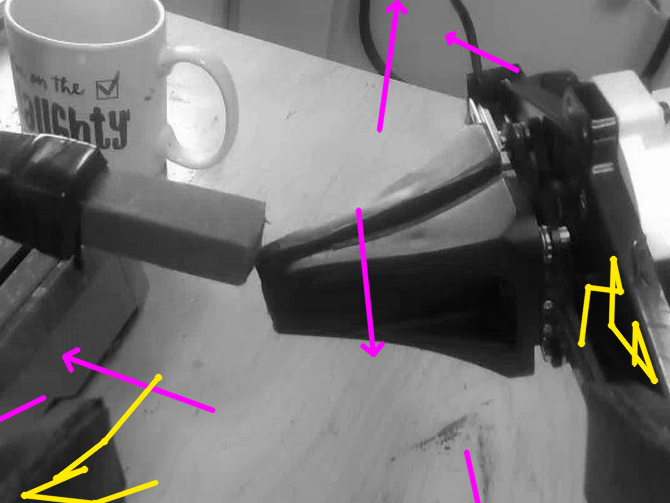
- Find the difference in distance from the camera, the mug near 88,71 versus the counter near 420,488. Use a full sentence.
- The additional distance from the camera to the mug near 88,71, beyond the counter near 420,488, is 2.2 inches.
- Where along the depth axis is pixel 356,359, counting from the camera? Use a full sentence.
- The distance from the camera to pixel 356,359 is 14.7 inches.
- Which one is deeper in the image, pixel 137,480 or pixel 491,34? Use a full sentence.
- Comparing pixel 137,480 and pixel 491,34, the more distant object is pixel 491,34.
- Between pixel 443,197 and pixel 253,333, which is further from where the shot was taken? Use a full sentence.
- Of pixel 253,333 and pixel 443,197, the camera is farther from pixel 253,333.
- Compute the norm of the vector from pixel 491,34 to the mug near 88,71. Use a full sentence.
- The real-world distance between pixel 491,34 and the mug near 88,71 is approximately 44.3 inches.
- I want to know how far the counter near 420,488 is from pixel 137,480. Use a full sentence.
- The distance separating the counter near 420,488 and pixel 137,480 is roughly 4.7 inches.
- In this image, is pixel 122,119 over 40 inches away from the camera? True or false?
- False.
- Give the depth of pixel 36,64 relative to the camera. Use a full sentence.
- Pixel 36,64 is at a depth of 15.0 inches.
